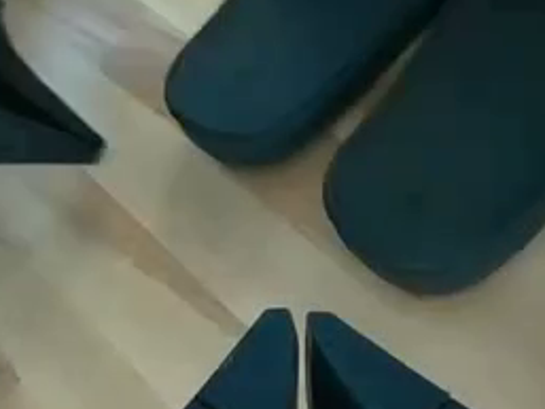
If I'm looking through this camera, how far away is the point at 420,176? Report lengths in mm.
262 millimetres
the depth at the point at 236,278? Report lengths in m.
0.299 metres
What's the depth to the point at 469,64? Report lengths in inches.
10.7 inches
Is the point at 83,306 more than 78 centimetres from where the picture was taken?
no
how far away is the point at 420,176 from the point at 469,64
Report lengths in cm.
5.0 centimetres
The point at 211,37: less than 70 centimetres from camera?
yes
